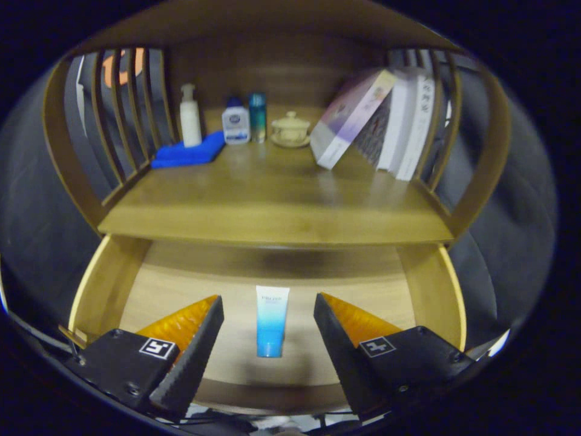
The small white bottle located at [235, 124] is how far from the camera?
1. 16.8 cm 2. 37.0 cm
2
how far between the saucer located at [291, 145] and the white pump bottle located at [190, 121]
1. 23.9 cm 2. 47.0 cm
1
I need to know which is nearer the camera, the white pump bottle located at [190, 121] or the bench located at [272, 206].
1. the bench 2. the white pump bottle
1
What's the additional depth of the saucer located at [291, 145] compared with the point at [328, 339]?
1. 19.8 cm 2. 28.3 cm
2
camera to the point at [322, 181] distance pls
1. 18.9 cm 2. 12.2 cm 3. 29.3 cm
3
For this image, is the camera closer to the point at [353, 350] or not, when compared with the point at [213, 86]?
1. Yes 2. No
1
